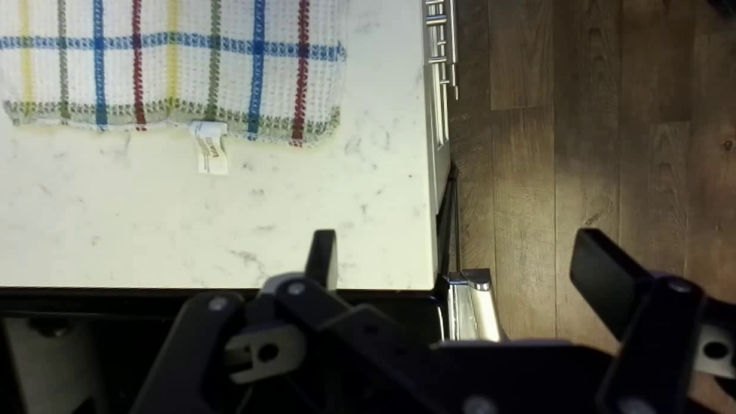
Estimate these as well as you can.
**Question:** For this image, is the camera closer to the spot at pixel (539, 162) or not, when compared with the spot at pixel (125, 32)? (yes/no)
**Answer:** no

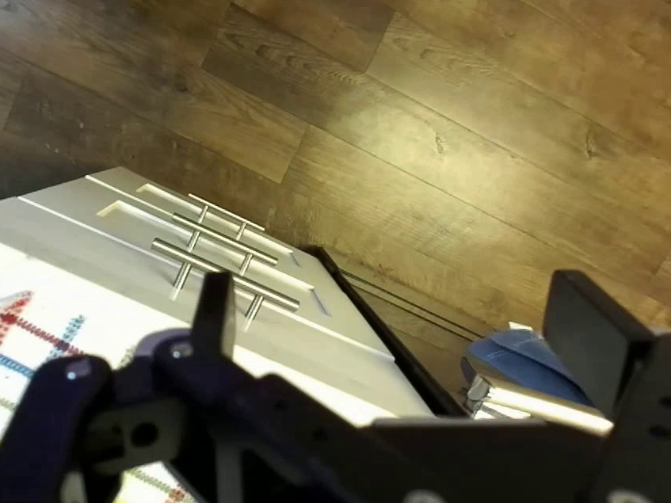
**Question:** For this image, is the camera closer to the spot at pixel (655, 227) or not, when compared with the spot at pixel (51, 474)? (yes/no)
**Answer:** no

